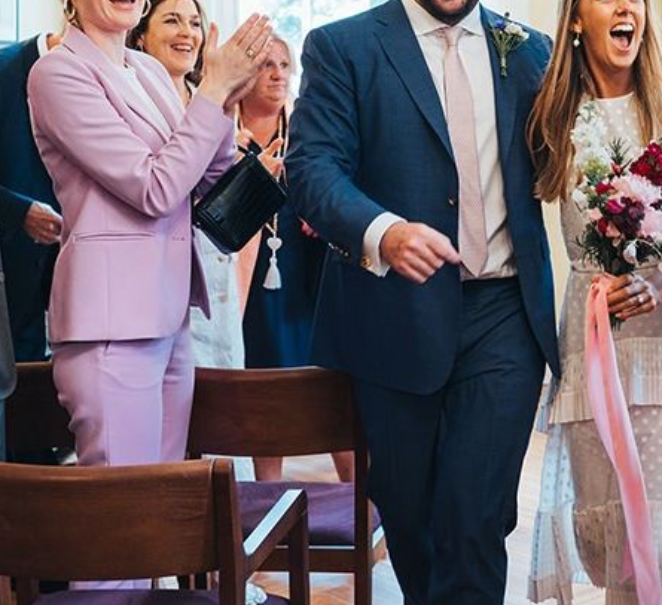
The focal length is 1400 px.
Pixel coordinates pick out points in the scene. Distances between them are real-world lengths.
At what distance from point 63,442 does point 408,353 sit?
0.81 m

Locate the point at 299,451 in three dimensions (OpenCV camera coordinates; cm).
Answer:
(-6, 31, 298)

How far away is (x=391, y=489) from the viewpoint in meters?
3.11

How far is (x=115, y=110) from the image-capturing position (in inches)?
120

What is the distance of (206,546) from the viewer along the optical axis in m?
2.21

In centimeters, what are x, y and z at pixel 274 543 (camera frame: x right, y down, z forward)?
(-10, 43, 253)

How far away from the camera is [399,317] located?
2.99m

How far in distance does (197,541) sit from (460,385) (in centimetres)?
99

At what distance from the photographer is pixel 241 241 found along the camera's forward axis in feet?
10.3

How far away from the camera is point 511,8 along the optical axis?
723 cm

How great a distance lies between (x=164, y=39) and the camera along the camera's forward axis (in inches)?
182

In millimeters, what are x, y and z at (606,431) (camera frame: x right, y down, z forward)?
(595, 280, 3017)

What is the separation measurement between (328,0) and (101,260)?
491cm

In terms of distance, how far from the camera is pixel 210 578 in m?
3.32

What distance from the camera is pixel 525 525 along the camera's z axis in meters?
5.24

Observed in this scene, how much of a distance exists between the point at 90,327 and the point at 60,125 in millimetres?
433

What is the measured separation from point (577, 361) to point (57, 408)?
3.88 ft

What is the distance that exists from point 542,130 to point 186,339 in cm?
92
